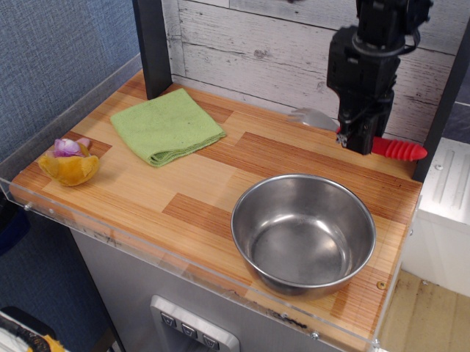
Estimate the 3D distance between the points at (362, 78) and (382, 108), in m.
0.054
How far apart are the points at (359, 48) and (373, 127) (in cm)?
7.5
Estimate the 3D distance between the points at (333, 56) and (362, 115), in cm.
5.5
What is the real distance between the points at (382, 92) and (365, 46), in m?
0.049
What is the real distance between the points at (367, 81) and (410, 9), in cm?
6.7
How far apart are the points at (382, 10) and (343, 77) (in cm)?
6.8
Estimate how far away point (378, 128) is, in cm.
42.4
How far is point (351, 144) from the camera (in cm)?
41.7
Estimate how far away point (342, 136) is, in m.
0.371
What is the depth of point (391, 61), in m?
0.363
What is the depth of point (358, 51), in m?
0.347
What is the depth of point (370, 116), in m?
0.379
